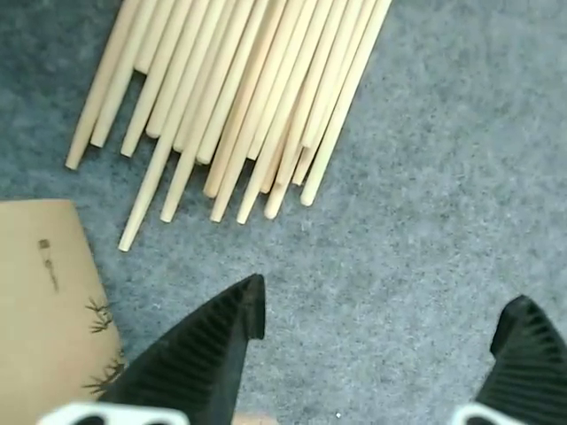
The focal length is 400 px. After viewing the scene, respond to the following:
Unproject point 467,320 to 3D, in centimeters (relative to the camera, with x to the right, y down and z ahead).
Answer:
(8.1, 5.0, 18.7)

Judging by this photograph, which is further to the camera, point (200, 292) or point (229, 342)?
point (200, 292)

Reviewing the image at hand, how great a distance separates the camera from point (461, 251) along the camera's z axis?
0.183 meters

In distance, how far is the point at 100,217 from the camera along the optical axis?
0.525ft

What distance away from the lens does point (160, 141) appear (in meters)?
0.155

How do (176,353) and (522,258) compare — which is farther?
(522,258)

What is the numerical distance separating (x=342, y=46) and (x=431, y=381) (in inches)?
6.09

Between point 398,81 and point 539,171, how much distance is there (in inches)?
3.10

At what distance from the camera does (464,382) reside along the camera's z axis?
19.1 centimetres

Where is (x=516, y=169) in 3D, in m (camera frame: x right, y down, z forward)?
(0.100, -0.020, 0.182)

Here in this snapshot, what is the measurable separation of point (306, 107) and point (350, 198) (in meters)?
0.043

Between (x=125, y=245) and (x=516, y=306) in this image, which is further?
(x=125, y=245)

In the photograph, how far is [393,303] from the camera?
0.181 metres

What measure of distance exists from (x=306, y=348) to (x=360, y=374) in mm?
29

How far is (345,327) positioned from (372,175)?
0.069 m

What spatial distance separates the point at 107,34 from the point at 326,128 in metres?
0.092

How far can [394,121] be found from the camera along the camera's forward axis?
0.172 m

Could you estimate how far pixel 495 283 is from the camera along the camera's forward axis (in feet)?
0.613

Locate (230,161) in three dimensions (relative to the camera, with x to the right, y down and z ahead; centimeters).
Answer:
(-2.5, -2.0, 15.7)

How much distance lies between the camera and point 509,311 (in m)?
0.106

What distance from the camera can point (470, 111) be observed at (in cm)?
17.6
